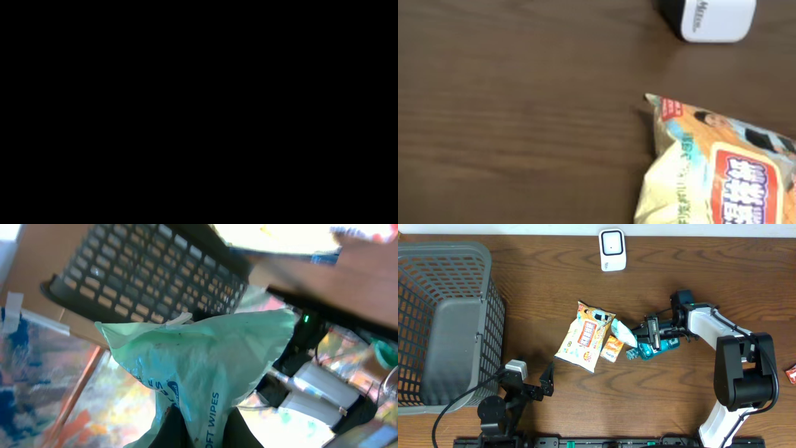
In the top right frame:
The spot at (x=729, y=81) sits 46.3 cm from the camera.
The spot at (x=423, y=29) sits 43.8 cm from the camera.
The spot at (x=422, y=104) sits 35.9 cm from the camera.
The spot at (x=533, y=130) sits 35.8 cm from the camera.
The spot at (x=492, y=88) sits 39.0 cm from the camera.
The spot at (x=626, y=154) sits 35.4 cm from the camera.
